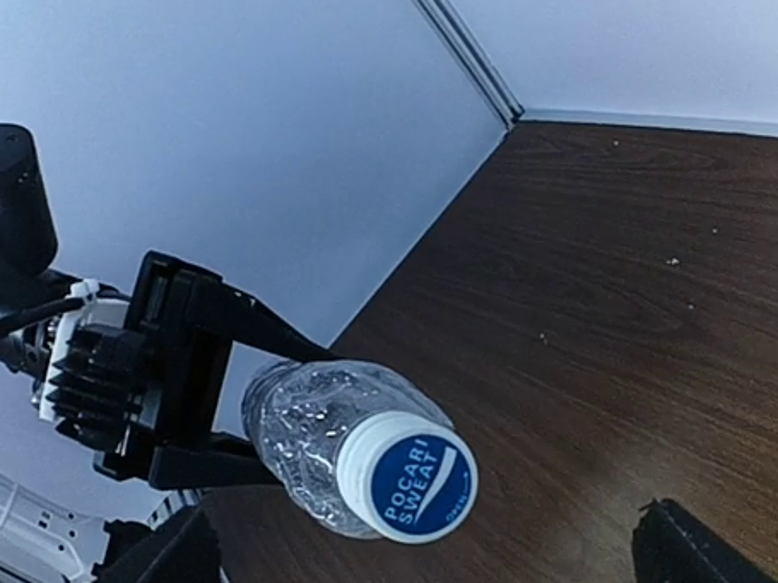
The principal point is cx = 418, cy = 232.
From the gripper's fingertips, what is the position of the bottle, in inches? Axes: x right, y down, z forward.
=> (-0.5, -0.3, 1.1)
